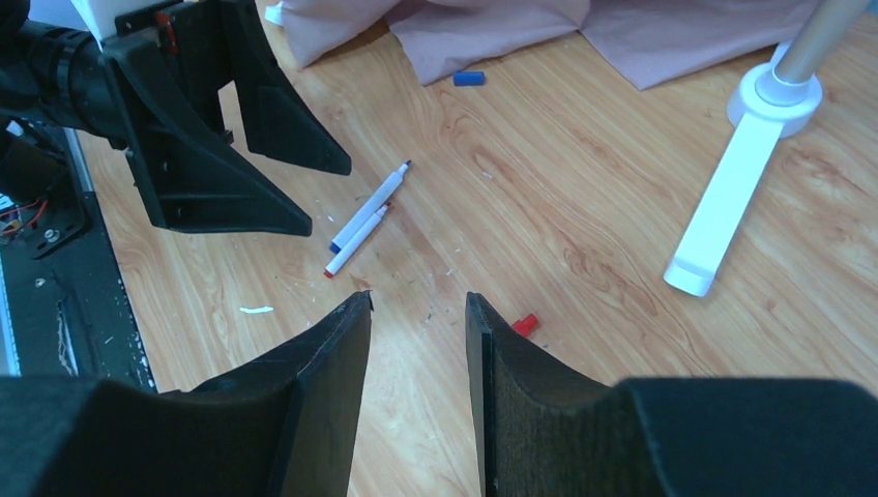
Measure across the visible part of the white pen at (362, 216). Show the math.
Real size: about 11.0 cm
Endpoints: (332, 251), (410, 163)
Apparent size = sqrt((410 - 332)^2 + (251 - 163)^2) = 118 px
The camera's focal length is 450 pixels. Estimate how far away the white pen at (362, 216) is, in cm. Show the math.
Depth = focal length * real size / apparent size = 450 * 11.0 / 118 = 41.9 cm
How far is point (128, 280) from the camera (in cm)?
44.5
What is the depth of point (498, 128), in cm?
42.1
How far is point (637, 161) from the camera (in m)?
0.379
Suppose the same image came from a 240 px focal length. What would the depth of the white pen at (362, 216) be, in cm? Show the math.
Depth = focal length * real size / apparent size = 240 * 11.0 / 118 = 22.4 cm
